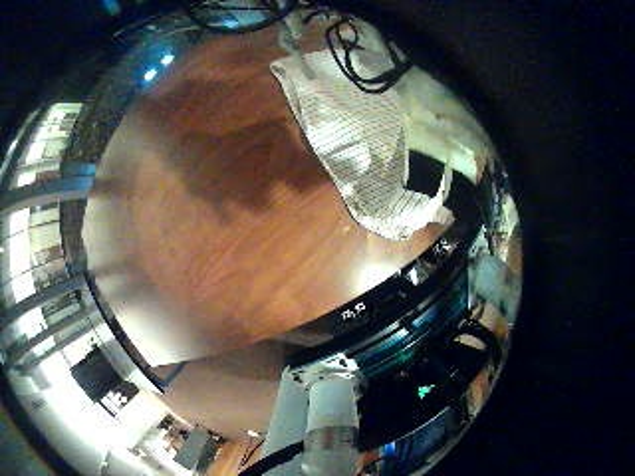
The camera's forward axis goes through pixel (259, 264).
How far back from the lens is the spot at <383, 193>?
=> about 0.111m
Hey, which is nearer the camera, the spot at <253, 217> or the spot at <338, 199>?
=> the spot at <338, 199>
Is the distance from the camera to the spot at <389, 266> smaller than the distance from the camera to the spot at <370, 354>? Yes or no?
=> yes
the depth at the spot at <290, 316>?
=> about 0.186m
